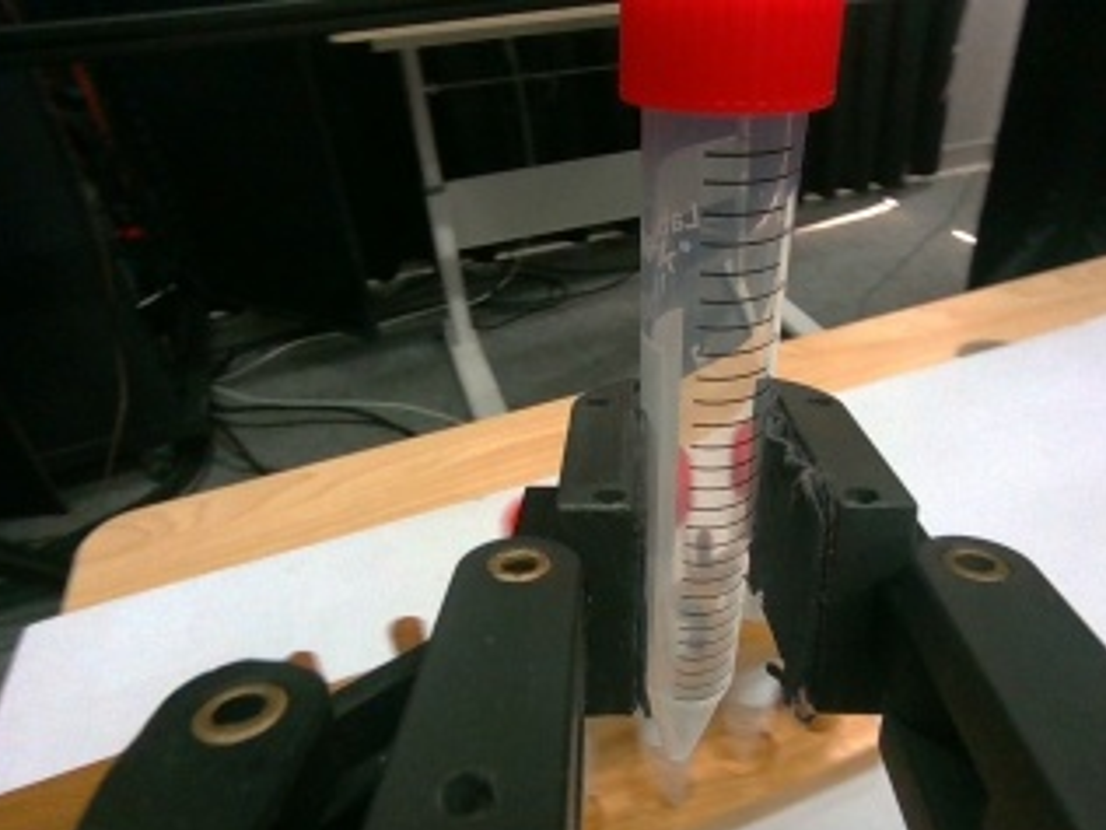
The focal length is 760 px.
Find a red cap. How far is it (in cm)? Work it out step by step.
Position in the image: (719, 57)
Opposite edges: (621, 57), (838, 57)
Apparent size = 838 - 621 = 217 px
Actual size: about 1.8 cm
Depth = focal length * actual size / apparent size = 760 * 1.8 / 217 = 6.3 cm
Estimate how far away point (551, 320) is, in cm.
188.6
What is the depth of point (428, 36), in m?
1.040
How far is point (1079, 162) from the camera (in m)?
1.339
